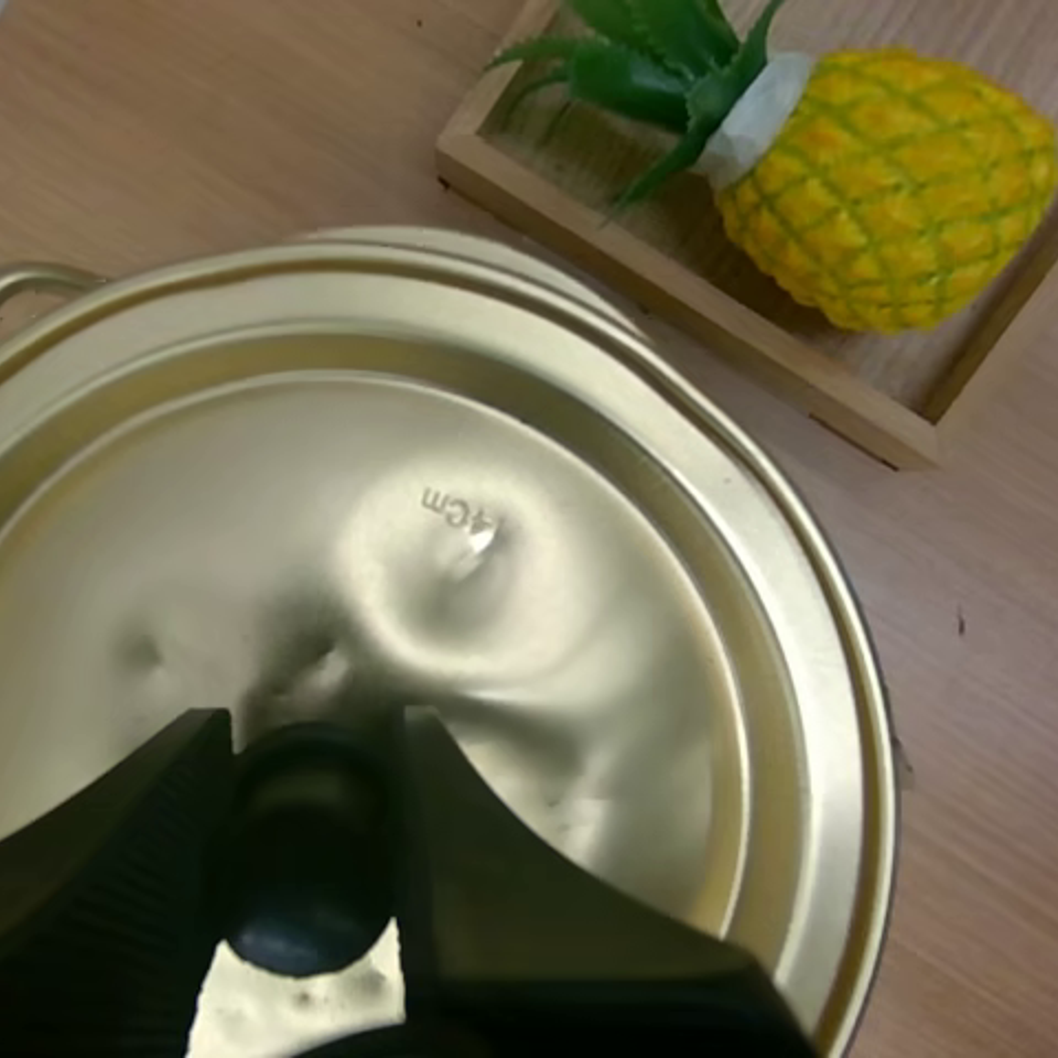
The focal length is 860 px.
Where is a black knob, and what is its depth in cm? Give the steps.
Position in the image: (305, 884)
Edges: (296, 978), (310, 724)
Apparent size = √((310 - 296)² + (978 - 724)²) = 254 px
True size ≈ 3.4 cm
Depth = focal length · true size / apparent size = 860 · 3.4 / 254 = 11.5 cm
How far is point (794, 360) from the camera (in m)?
0.223
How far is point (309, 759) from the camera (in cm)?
12.4
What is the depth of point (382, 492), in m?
0.135
